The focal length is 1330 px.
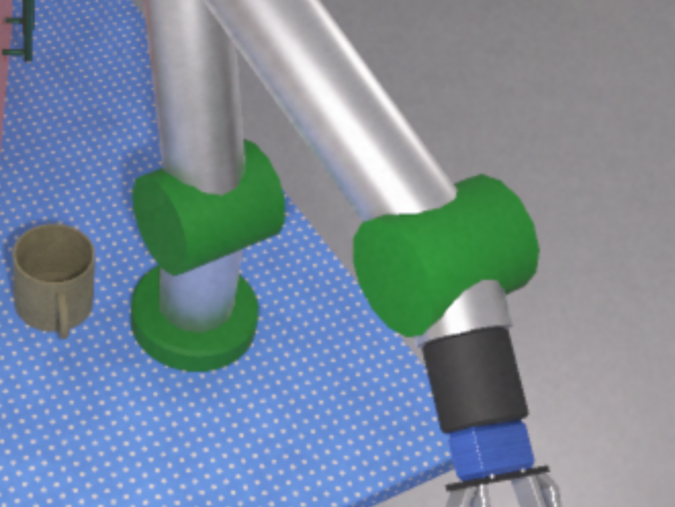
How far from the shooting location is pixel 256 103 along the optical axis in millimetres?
2669

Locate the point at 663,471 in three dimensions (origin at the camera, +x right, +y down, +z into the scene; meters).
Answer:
(0.522, 0.351, 2.216)

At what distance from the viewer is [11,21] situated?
5.127 ft

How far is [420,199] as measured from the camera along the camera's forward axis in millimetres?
1084

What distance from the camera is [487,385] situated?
1065 millimetres

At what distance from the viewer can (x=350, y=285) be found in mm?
1498

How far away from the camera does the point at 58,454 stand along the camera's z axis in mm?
1282

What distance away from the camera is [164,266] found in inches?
50.65

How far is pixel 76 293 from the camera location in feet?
4.435

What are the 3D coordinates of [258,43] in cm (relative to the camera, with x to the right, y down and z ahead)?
(-6.5, -17.2, 109.1)

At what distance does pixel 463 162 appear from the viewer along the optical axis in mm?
2645
